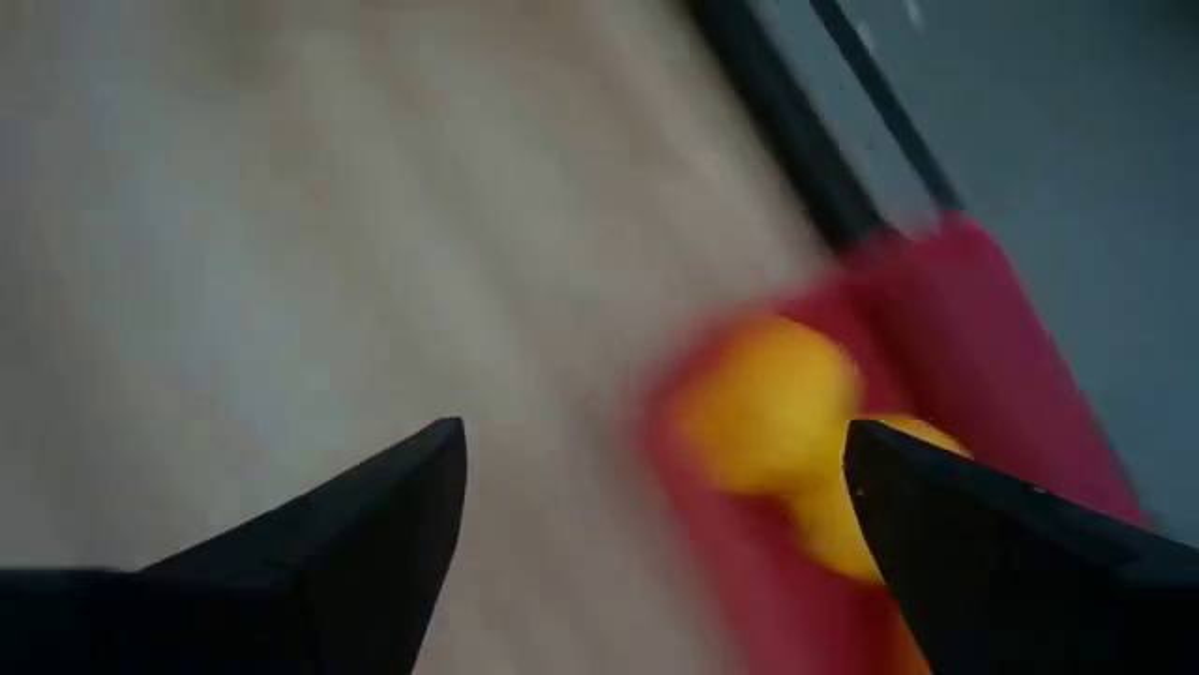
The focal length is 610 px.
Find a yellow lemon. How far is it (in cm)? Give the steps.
Location: (769, 402)
Edge pixels: (718, 357), (830, 469)
Apparent span = sqrt((830 - 718)^2 + (469 - 357)^2) = 158 px
Physical span ≈ 5.1 cm
Depth = focal length * physical span / apparent span = 610 * 5.1 / 158 = 19.7 cm
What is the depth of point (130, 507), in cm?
17.4
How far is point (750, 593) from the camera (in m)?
0.216
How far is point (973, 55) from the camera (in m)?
0.314
